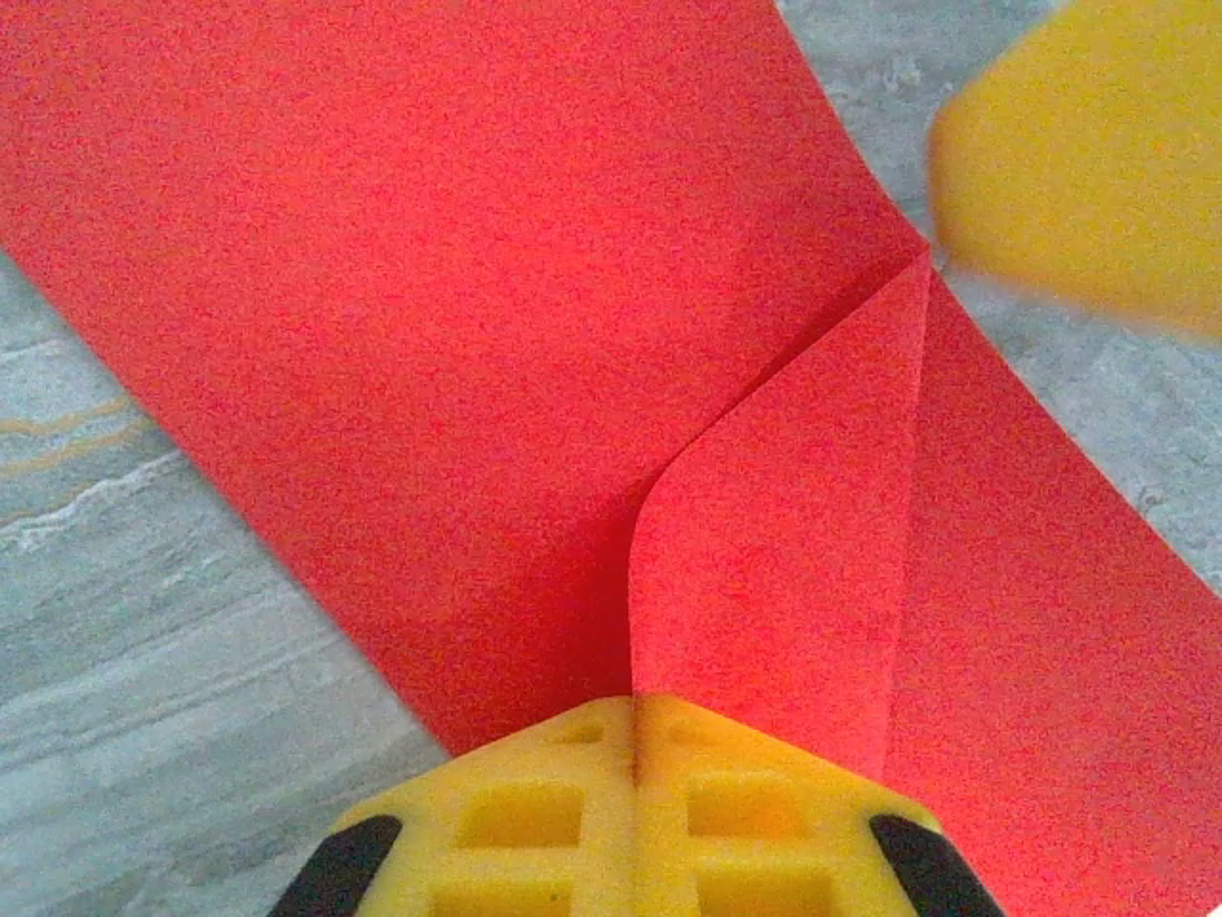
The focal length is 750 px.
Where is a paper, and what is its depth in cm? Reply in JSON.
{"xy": [468, 281], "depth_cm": 8.7}
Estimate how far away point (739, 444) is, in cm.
9.9
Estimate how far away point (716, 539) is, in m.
0.10
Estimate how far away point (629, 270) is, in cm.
9.4
